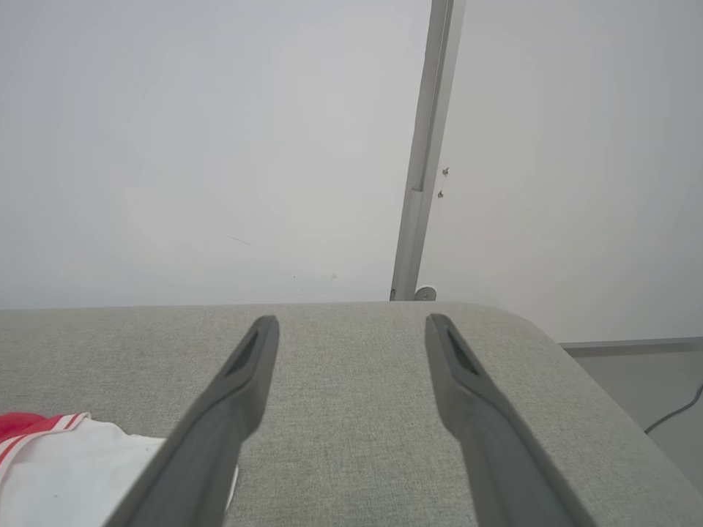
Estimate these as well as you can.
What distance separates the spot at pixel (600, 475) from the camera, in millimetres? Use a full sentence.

The estimated depth of the spot at pixel (600, 475) from the camera is 254 mm.

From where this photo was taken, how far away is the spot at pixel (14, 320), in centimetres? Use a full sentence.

The spot at pixel (14, 320) has a depth from the camera of 35.1 cm.

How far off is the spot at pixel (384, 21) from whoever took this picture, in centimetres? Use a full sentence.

Along the camera's viewing axis, the spot at pixel (384, 21) is 43.3 cm out.

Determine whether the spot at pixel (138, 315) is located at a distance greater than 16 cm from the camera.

Yes.

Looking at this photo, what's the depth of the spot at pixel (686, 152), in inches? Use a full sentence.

The spot at pixel (686, 152) lies at roughly 24.7 in from the camera.

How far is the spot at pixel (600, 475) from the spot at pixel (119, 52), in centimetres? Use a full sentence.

The 3D distance between the spot at pixel (600, 475) and the spot at pixel (119, 52) comes to 61.0 cm.

